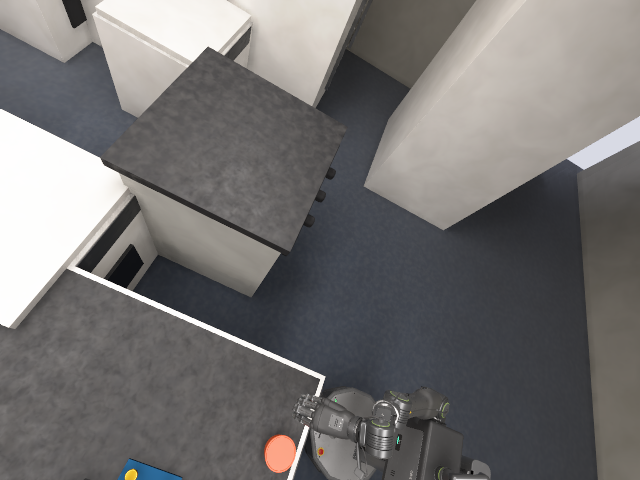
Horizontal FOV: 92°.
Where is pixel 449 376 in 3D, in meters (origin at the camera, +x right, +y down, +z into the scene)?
(1.194, 1.258, 2.859)

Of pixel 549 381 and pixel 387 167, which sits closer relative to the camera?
pixel 387 167

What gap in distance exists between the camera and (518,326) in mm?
3352

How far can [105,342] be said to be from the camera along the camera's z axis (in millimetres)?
1320

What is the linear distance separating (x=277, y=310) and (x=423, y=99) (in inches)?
87.04

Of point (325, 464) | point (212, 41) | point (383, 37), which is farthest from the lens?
point (383, 37)

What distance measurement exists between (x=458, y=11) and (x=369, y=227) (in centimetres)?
257.7

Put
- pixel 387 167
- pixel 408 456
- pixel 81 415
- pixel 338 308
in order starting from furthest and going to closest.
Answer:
pixel 387 167
pixel 338 308
pixel 408 456
pixel 81 415

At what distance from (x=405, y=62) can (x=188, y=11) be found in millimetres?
2795

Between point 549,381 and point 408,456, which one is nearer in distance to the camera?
point 408,456

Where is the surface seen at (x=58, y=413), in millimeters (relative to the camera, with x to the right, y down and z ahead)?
(-1003, 666, 1190)

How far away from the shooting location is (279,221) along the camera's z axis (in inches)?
58.17

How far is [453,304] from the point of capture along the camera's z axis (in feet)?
10.414

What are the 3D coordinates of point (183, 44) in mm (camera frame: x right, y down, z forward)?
(-929, -1331, 2111)

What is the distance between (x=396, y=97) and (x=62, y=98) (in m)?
3.586

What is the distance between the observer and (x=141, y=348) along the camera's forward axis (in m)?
1.354

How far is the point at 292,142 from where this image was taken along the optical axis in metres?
1.678

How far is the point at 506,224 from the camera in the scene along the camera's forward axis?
12.798 feet

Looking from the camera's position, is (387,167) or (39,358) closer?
(39,358)

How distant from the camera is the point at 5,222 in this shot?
131.7 centimetres

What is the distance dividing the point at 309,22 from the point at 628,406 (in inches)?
178.71

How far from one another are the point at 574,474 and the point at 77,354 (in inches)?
163.10

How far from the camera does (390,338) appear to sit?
2.803m
